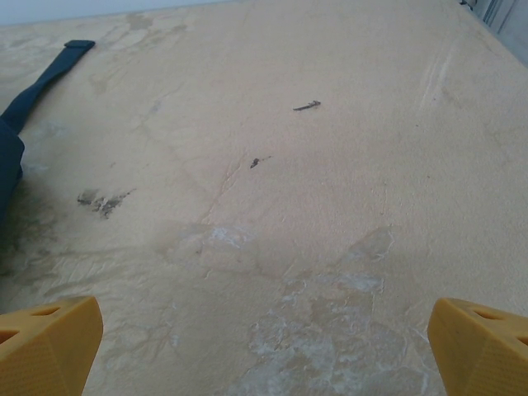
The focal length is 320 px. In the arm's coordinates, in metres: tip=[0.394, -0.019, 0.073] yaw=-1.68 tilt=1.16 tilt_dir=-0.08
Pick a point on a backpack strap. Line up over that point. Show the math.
Backpack strap: pixel (45, 78)
Going straight down, the gripper lands at: (277, 364)
Gap right in the image ≈ -0.195 m
Gap up in the image ≈ 0.224 m
Image right, in the arm's axes = (cos(yaw), sin(yaw)) = (cos(-1.68), sin(-1.68)) = (-0.109, -0.994)
Image up, in the arm's axes = (-sin(yaw), cos(yaw)) = (0.994, -0.109)
Move = gap right * image right + gap up * image up = -0.195 * (-0.109, -0.994) + 0.224 * (0.994, -0.109) = (0.244, 0.169) m
New position = tip + move = (0.394, -0.019) + (0.244, 0.169) = (0.638, 0.150) m
Length of the move = sqrt(0.244^2 + 0.169^2) = 0.297 m
Lined up to begin with (within 0.02 m)? 0.297 >= 0.02, so no
